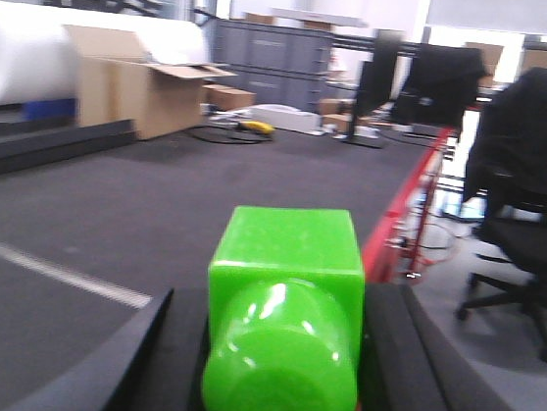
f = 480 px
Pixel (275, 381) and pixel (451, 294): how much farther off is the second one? About 2.40 metres
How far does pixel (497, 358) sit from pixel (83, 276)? About 1.81 metres
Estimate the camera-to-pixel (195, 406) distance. About 0.09 metres
